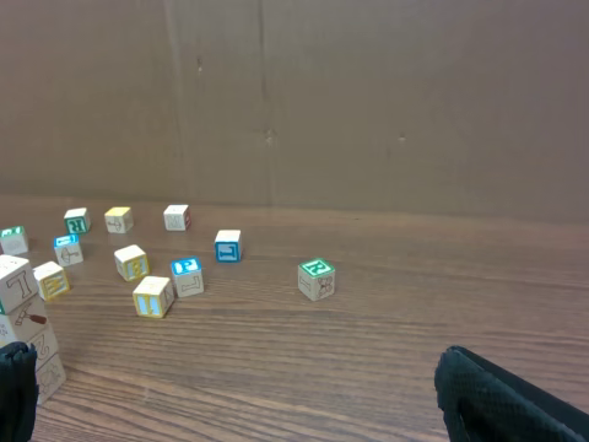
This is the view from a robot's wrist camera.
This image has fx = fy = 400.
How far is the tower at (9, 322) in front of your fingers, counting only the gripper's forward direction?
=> 156 mm
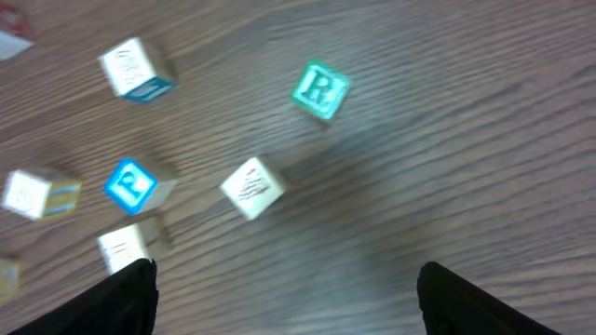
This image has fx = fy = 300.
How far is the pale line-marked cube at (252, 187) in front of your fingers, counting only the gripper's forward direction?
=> 99 mm
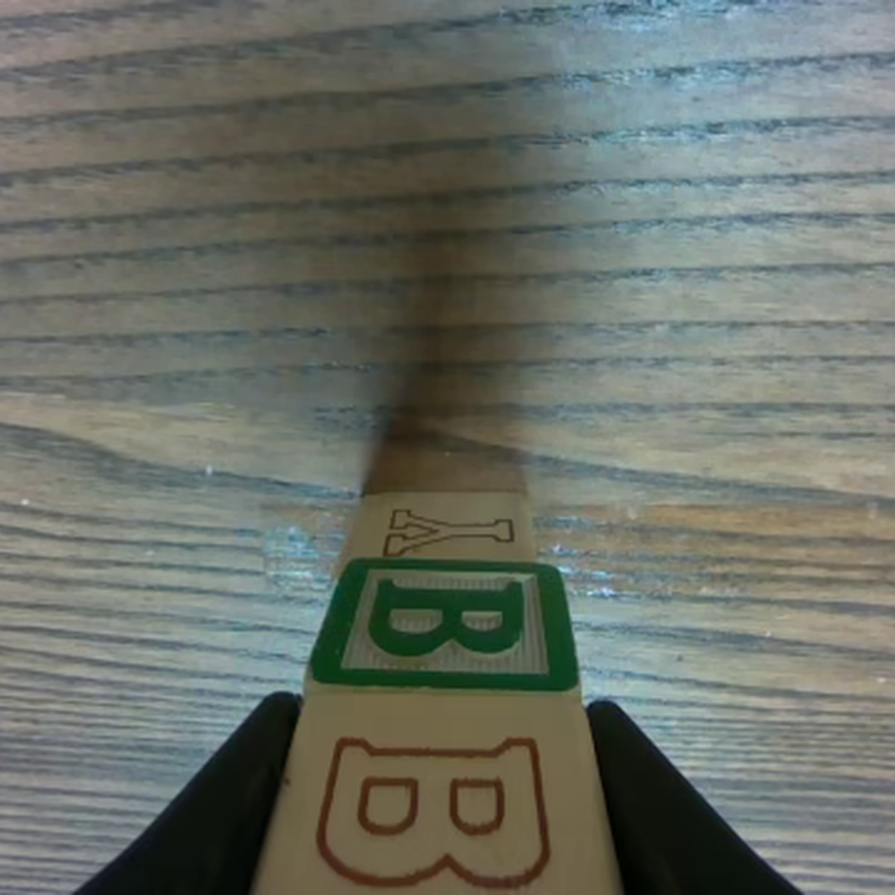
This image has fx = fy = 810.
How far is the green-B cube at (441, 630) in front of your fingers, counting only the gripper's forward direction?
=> 6 mm
